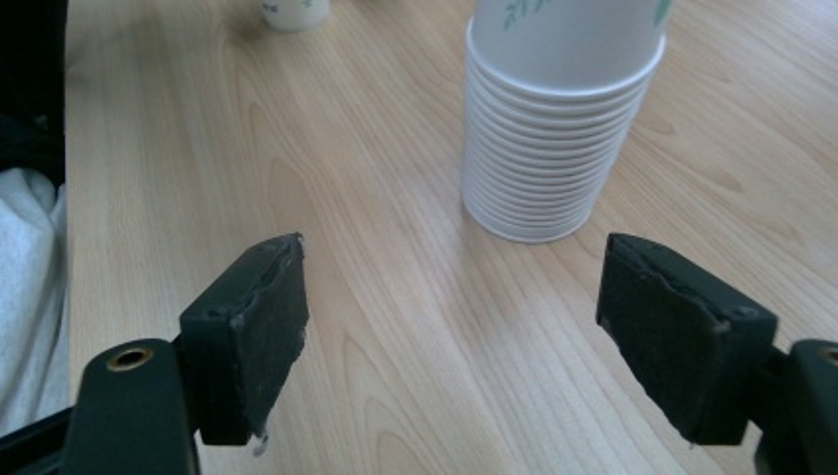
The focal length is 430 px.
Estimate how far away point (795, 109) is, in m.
0.261
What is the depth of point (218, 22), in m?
0.356
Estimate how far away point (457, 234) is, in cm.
23.0
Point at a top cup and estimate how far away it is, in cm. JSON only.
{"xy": [562, 44], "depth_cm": 13.3}
